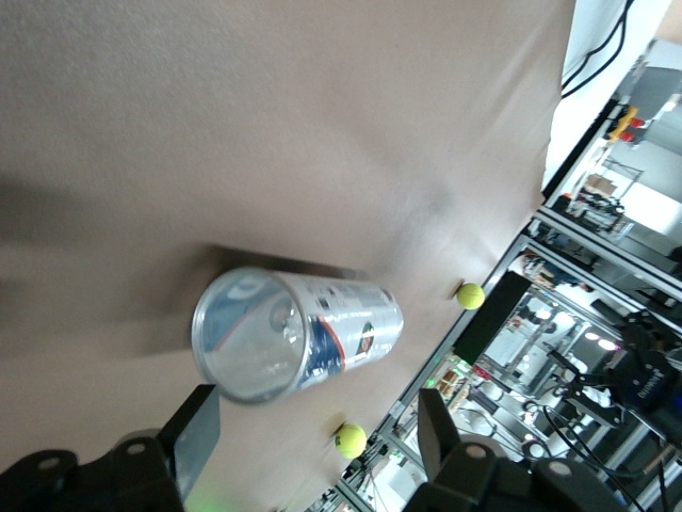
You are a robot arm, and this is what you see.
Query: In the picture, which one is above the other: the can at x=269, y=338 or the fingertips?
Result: the can at x=269, y=338
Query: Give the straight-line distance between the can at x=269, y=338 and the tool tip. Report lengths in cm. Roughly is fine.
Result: 8
